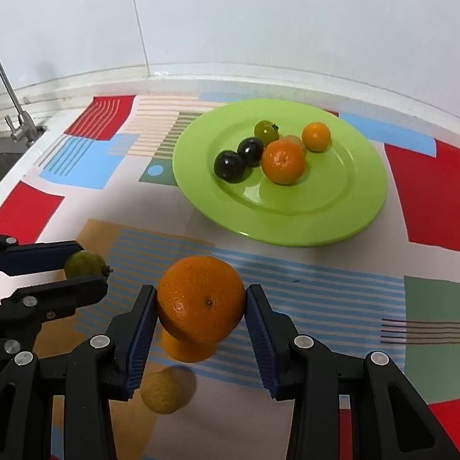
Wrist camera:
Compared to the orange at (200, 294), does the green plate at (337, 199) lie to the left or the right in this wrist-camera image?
right
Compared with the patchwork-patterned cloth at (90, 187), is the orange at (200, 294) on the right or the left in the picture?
right
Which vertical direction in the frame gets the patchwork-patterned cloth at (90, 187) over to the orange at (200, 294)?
down
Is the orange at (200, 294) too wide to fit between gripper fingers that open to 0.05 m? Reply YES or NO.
NO
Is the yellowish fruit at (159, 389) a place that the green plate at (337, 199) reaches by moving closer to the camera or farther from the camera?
closer
